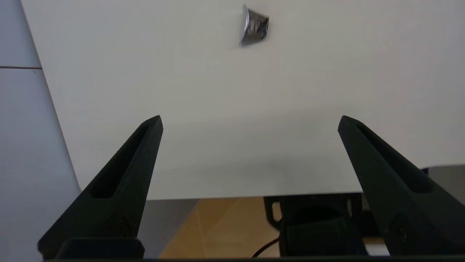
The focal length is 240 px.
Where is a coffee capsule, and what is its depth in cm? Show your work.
Location: (254, 25)
Edge pixels: (241, 25), (267, 28)
Span in pixels = √((267 − 241)² + (28 − 25)²) = 26 px
Physical span ≈ 2.6 cm
Distance from the camera = focal length × physical span / span in pixels = 240 × 2.6 / 26 = 24.0 cm
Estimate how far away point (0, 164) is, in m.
0.293
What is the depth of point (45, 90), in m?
0.322
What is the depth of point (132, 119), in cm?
29.6
